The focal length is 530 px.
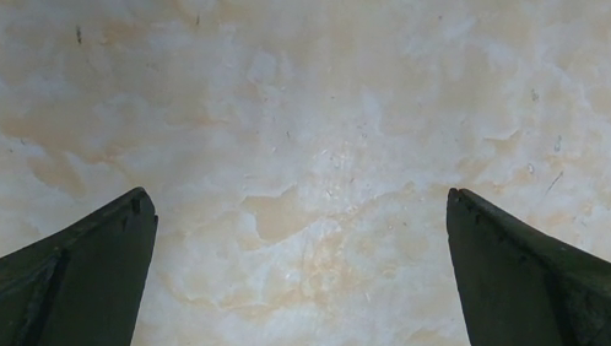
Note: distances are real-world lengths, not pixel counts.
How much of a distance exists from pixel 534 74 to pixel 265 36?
6.77 inches

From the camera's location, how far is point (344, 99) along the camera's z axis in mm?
289

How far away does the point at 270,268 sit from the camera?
29.4cm

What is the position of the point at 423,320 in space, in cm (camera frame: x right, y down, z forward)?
(7.2, 9.0, 33.2)

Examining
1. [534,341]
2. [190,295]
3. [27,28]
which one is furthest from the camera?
[190,295]

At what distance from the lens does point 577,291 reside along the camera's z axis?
0.083m

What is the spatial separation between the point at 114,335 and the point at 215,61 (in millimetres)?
170

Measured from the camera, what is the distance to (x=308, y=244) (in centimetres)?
29.8

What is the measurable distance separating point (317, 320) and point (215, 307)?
0.197ft

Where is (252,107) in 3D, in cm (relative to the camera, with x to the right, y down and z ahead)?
(-2.8, -3.4, 27.4)

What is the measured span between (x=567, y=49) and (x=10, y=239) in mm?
333

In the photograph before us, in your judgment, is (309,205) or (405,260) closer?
(309,205)

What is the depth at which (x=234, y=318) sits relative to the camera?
0.293m

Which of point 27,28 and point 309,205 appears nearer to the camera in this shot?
point 27,28

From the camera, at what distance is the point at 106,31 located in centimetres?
24.5

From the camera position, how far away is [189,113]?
10.42 inches

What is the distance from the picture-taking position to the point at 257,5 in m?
0.265

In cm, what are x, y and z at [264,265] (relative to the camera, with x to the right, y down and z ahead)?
(-2.3, 5.0, 29.2)

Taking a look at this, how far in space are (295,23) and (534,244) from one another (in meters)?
0.198

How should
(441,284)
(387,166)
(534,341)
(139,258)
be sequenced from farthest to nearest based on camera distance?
(441,284) → (387,166) → (139,258) → (534,341)

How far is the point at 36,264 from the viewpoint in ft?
0.302

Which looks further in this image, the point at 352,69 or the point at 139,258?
the point at 352,69

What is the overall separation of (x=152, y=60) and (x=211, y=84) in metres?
0.031
